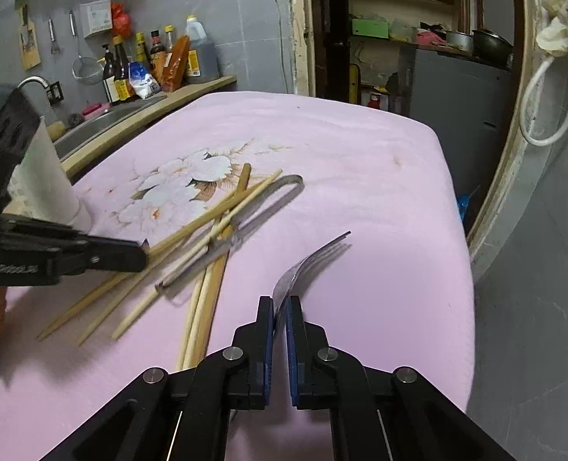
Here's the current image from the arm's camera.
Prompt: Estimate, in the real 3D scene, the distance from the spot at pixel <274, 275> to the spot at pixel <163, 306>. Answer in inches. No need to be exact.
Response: 3

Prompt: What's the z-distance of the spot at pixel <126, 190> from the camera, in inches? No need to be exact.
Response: 10

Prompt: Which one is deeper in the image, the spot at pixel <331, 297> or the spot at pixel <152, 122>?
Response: spot at pixel <152, 122>

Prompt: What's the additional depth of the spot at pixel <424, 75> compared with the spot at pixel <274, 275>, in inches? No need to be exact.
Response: 24

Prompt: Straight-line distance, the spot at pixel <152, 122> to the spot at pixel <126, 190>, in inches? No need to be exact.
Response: 14

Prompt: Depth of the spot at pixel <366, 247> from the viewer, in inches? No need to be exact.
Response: 6

